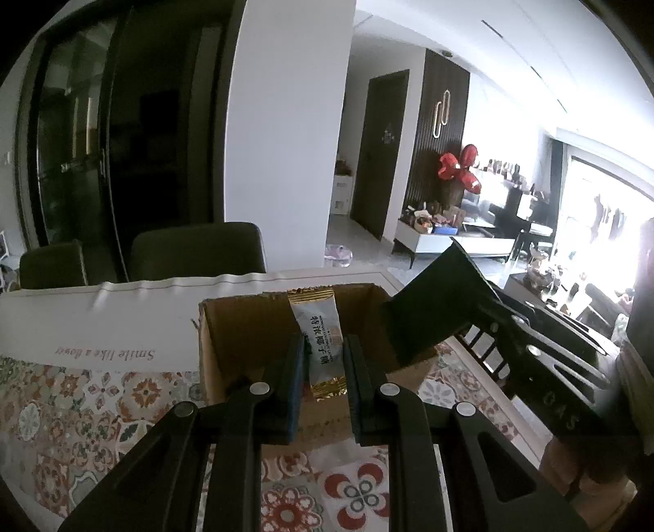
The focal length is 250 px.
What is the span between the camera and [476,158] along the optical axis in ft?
7.549

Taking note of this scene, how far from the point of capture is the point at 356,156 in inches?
128.39

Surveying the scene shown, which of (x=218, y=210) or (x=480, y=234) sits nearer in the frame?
(x=218, y=210)

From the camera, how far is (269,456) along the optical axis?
0.240 metres

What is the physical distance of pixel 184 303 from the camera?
0.484 metres

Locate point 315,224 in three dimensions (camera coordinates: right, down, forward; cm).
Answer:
(-4.9, -31.6, 144.4)

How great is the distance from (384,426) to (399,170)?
2.755 meters

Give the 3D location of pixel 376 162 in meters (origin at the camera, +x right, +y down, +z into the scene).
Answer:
(0.652, -1.450, 2.867)

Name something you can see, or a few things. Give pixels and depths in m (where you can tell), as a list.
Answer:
- patterned tile cloth (82,409)
- brown cardboard box (249,327): 0.301 m
- green packet (429,310)

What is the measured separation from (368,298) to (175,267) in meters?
0.498

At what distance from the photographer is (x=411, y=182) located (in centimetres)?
232.4

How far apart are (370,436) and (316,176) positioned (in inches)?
53.70

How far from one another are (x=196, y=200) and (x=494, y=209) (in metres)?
3.490

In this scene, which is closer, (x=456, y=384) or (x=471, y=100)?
(x=456, y=384)

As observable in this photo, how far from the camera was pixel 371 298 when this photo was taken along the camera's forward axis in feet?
1.143

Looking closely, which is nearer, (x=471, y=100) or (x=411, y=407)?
(x=411, y=407)

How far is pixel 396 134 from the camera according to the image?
7.918 ft

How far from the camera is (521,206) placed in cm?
268.1
